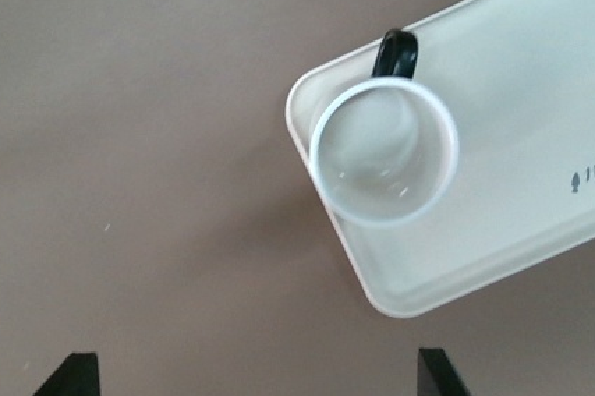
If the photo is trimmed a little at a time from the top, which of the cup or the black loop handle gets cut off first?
The black loop handle.
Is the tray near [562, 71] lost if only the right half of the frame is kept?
No.
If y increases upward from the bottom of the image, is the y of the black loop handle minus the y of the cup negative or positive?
Positive.
